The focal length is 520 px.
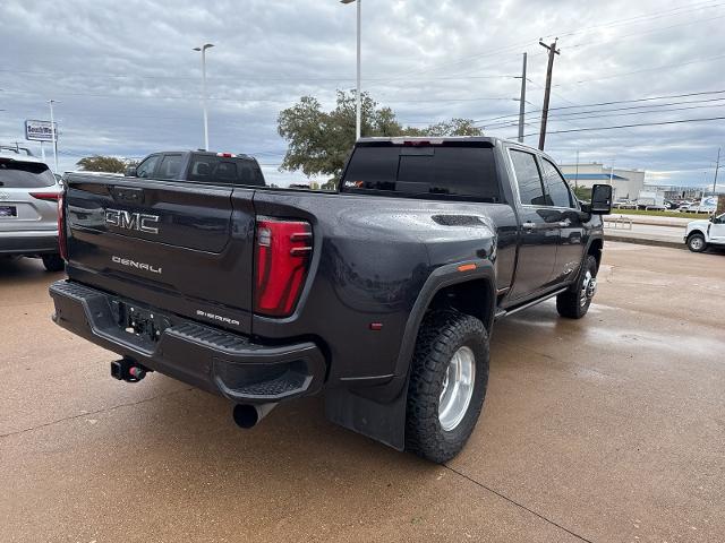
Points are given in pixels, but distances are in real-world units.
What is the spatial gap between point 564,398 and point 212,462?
2.57m

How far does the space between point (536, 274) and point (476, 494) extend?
2.29 m

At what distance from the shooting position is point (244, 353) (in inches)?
82.7

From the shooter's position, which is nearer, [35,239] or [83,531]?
[83,531]

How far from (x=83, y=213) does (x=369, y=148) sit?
8.37 ft

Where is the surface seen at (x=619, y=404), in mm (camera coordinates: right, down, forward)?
(1900, 985, 3863)

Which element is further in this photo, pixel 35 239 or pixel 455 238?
pixel 35 239

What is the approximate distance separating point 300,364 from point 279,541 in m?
0.79

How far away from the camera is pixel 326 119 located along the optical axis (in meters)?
33.6

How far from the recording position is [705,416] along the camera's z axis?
3703 mm

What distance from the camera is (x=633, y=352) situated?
17.0ft

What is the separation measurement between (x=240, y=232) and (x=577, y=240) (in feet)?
13.7

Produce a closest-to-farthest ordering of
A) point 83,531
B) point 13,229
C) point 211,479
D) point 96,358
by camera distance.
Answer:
point 83,531 < point 211,479 < point 96,358 < point 13,229

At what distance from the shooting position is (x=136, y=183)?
2.57 m

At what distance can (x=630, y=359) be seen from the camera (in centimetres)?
495

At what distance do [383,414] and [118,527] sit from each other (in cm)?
129

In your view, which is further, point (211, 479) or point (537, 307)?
point (537, 307)

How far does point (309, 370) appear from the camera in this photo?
224 centimetres

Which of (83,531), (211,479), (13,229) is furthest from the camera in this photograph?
(13,229)

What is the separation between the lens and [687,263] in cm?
1330

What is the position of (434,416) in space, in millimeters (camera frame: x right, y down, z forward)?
(372, 754, 2701)

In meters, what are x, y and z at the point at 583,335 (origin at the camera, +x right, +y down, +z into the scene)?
(2.44, 0.70, 5.74)

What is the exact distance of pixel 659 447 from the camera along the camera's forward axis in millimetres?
3232
